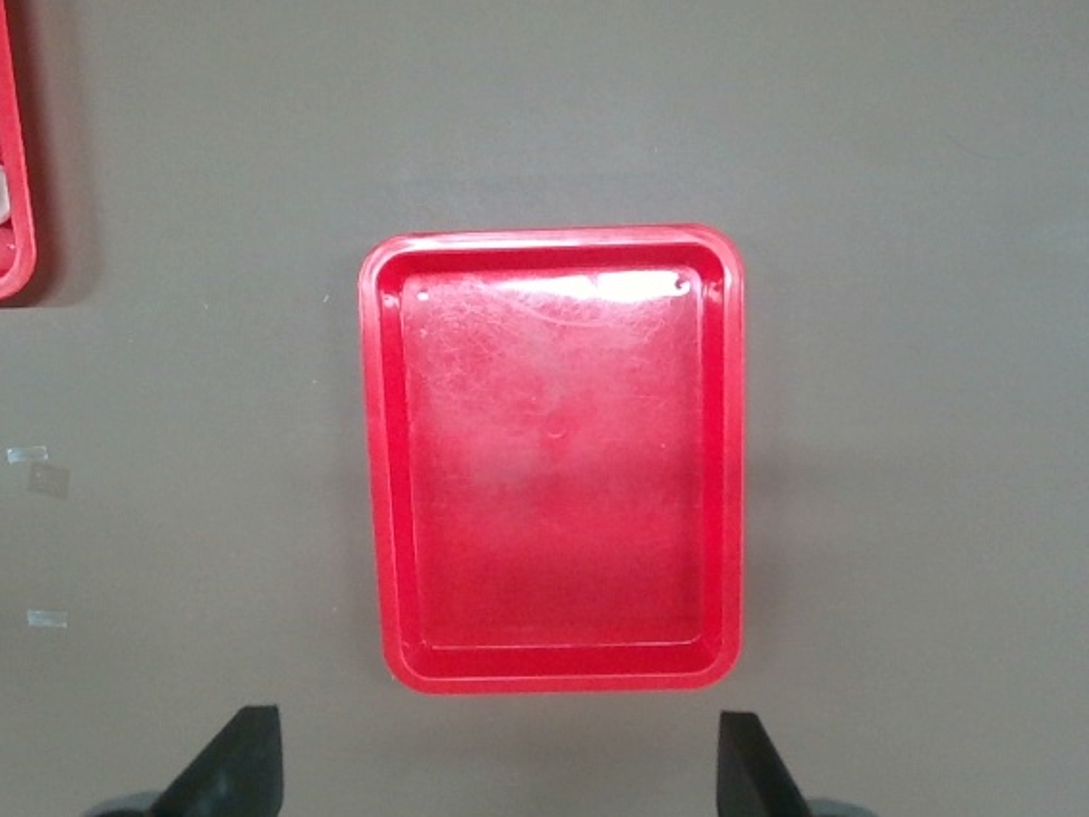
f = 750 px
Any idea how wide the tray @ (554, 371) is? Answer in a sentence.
I'd estimate 263 mm.
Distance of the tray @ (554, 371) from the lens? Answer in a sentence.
That's 543 mm.
